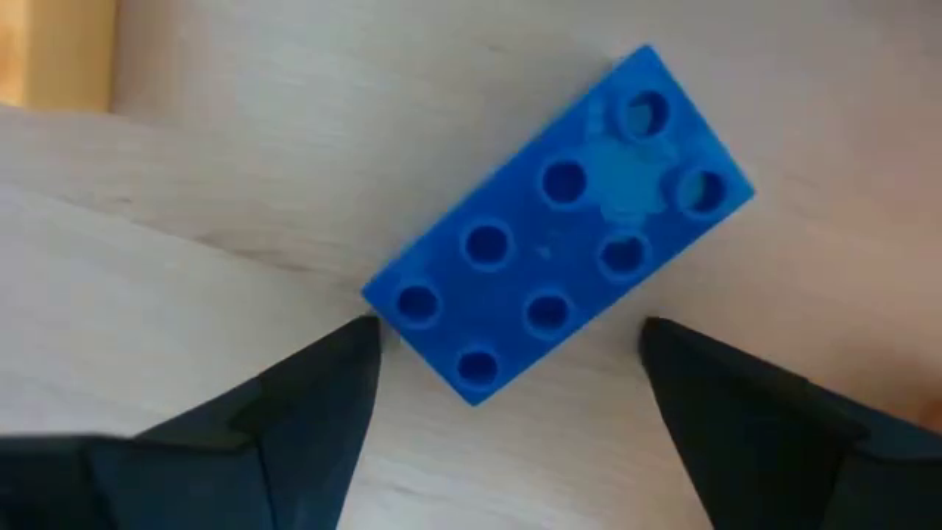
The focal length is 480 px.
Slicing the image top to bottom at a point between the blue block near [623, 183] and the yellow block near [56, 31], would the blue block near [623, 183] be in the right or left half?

Right.

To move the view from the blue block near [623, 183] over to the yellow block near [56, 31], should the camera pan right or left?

Left.

